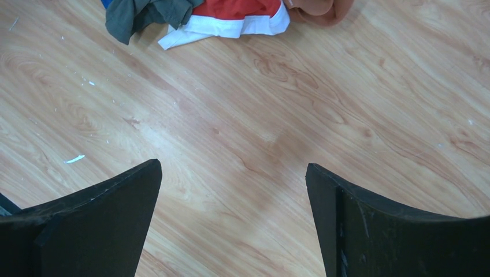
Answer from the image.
- To get my fingers lined up with the grey garment near (132, 14), which way and how far do I move sideways? (in m) Roughly is fine. Number only. Use signs: + is right.
= -0.11
- What is the remaining forward travel for the fingers to reach the grey garment near (132, 14)? (in m) Roughly is fine. Number only.
= 0.19
